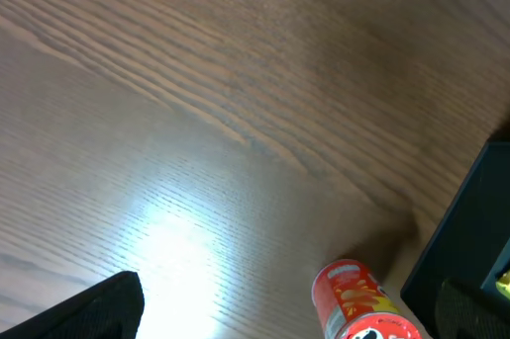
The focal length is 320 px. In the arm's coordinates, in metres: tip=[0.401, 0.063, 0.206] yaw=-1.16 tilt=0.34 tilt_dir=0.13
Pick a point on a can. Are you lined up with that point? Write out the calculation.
Can: at (365, 327)
Going straight down, the gripper lands at: (264, 183)
Offset right in the image: about 0.069 m
Offset up in the image: about -0.090 m
Image right, in the arm's axes = (cos(yaw), sin(yaw)) = (cos(-1.16), sin(-1.16)) = (0.399, -0.917)
Image up, in the arm's axes = (-sin(yaw), cos(yaw)) = (0.917, 0.399)
Move = offset right * image right + offset up * image up = 0.069 * (0.399, -0.917) + (-0.090) * (0.917, 0.399) = (-0.055, -0.099) m
Target = tip + move = (0.401, 0.063) + (-0.055, -0.099) = (0.346, -0.036) m
Distance to move = sqrt((-0.055)^2 + (-0.099)^2) = 0.113 m
Lined up (within 0.02 m)? 0.113 >= 0.02, so no
